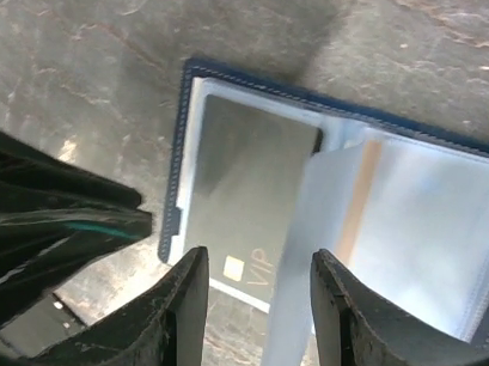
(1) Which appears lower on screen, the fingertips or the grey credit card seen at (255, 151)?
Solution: The fingertips
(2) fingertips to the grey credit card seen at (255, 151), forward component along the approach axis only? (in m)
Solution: 0.067 meters
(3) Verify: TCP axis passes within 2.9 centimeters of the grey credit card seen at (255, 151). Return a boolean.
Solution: True
